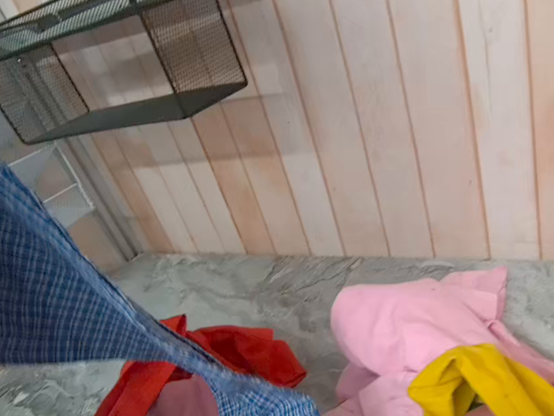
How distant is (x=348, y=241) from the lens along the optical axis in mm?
667

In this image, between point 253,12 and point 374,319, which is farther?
point 253,12

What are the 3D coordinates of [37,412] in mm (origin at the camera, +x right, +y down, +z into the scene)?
(-290, 245, 630)

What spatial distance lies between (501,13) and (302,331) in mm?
398

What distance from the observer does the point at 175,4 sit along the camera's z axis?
643 mm

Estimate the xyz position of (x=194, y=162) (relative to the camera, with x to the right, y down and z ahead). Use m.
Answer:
(-0.121, -0.066, 0.777)

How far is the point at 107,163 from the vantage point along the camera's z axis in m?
0.905

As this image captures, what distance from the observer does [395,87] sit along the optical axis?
1.711 ft

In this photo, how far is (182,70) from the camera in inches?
27.15

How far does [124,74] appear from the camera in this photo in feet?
2.488

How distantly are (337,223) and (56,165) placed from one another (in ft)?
1.590

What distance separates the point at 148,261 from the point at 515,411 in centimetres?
74.6

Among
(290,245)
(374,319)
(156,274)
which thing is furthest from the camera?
(156,274)

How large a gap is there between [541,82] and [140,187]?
0.688 meters

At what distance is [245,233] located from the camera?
787mm

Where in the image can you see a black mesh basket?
[100, 50]

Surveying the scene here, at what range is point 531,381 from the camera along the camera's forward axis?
269mm

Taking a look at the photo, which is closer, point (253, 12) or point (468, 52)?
point (468, 52)
